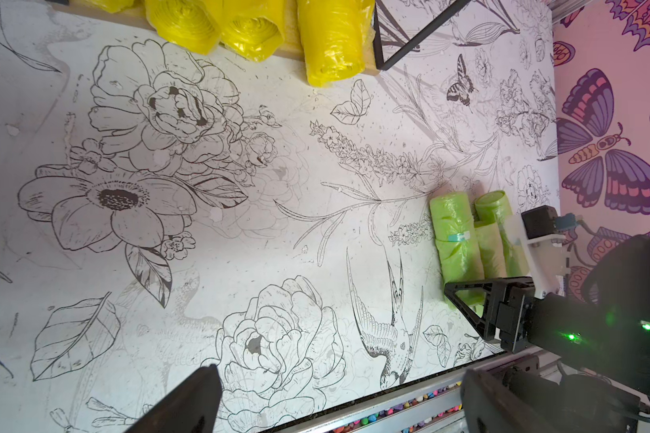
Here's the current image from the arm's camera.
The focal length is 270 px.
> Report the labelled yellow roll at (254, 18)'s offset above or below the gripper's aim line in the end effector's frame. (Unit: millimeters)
136 millimeters up
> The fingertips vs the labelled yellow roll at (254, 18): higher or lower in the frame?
lower
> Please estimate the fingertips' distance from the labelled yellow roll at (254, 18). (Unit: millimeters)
~256 millimeters
